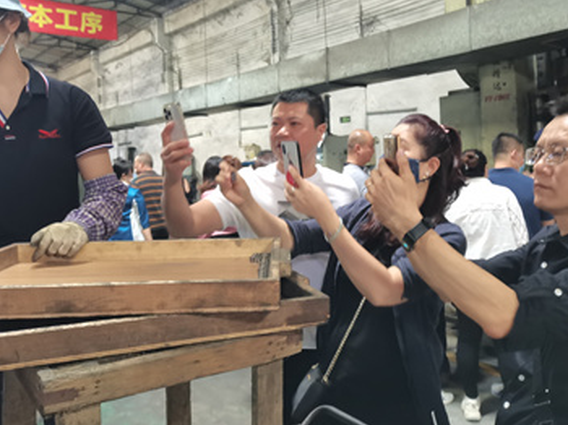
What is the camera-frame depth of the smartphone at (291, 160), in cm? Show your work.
Edge pixels: (287, 140), (295, 186)
Physical span across the view ≈ 11.9 cm
Span in the image = √((295 - 287)² + (186 - 140)²) = 47 px
Focal length ≈ 570 px
Distance from the camera = focal length × physical span / span in the image = 570 × 11.9 / 47 = 144.3 cm
